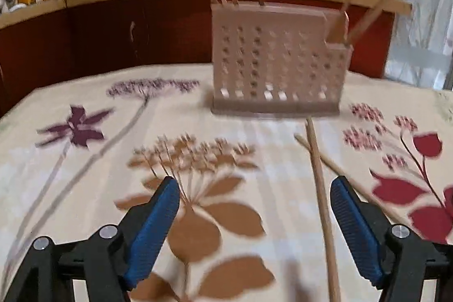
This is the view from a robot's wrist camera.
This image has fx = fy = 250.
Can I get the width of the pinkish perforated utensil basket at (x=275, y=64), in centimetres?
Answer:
Around 17.8 cm
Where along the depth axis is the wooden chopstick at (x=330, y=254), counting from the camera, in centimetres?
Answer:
Around 16.4 cm
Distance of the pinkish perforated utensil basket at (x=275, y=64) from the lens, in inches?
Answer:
Around 12.1 in
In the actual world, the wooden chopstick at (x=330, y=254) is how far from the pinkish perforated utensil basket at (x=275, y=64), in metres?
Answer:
Around 0.222 m
